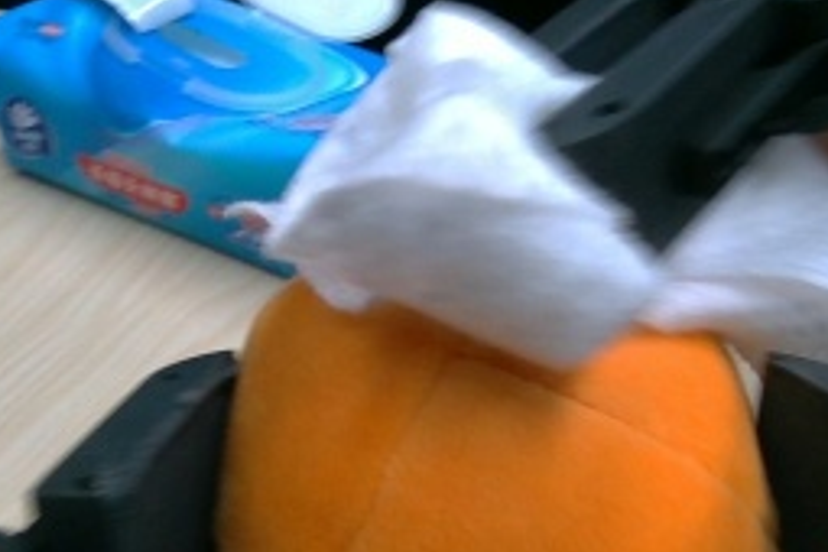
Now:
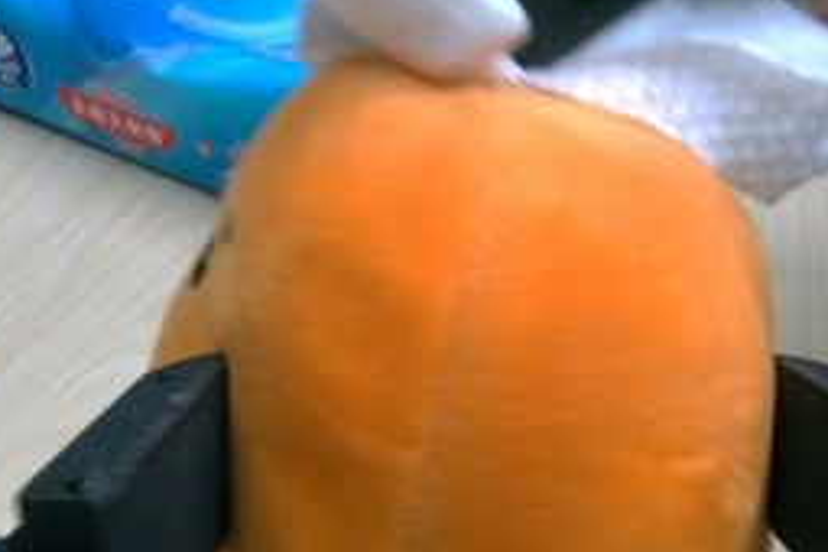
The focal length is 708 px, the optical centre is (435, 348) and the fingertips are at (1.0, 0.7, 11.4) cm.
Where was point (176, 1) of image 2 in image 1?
[190, 75]
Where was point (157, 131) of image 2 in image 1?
[171, 195]
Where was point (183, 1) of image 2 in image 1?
[196, 74]
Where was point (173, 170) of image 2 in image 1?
[185, 229]
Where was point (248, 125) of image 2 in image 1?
[256, 189]
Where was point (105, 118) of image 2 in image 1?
[122, 183]
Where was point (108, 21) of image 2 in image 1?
[126, 95]
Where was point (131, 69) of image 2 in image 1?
[148, 140]
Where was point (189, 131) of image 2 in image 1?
[201, 195]
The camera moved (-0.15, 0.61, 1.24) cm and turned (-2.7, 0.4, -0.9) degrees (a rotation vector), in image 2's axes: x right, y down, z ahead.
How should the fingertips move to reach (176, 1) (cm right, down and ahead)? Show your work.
Same point in image 1: (190, 75)
Lens distortion: small
Without the rotation = (190, 75) rotated by (2.7, -0.4, 0.9) degrees = (184, 31)
Parallax in y = 31 - 1 = 30 px
Pixels from centre = 31 - 348 = -317 px
Depth = (focal length × move down - pixels from centre × move ahead) / parallax = (708 × 0.61 - (-317) × 1.24) / 30 = (431.88 - (-393.08)) / 30 = 824.96 / 30 = 27.5 cm
Right of the camera = (x - centre x) × depth / focal length = (176 - 435) × 27.5 / 708 = -10.1 cm
Down from the camera = (y - centre y) × depth / focal length = (1 - 348) × 27.5 / 708 = -13.5 cm
Offset = (right, down, depth) - fingertips = (-10.1, -13.5, 27.5) - (1.0, 0.7, 11.4) = (-11.1, -14.2, 16.1) cm
Would closing now pinch that exact spot? no
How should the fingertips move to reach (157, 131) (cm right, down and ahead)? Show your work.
Same point in image 1: (171, 195)
Lens distortion: small
Without the rotation = (171, 195) rotated by (2.7, -0.4, 0.9) degrees = (165, 155)
Parallax in y = 155 - 131 = 24 px
Pixels from centre = 155 - 348 = -193 px
Depth = (focal length × move down - pixels from centre × move ahead) / parallax = (708 × 0.61 - (-193) × 1.24) / 24 = (431.88 - (-239.32)) / 24 = 671.2 / 24 = 28.0 cm
Right of the camera = (x - centre x) × depth / focal length = (157 - 435) × 28.0 / 708 = -11.0 cm
Down from the camera = (y - centre y) × depth / focal length = (131 - 348) × 28.0 / 708 = -8.6 cm
Offset = (right, down, depth) - fingertips = (-11.0, -8.6, 28.0) - (1.0, 0.7, 11.4) = (-12.0, -9.3, 16.6) cm
Would closing now pinch that exact spot? no
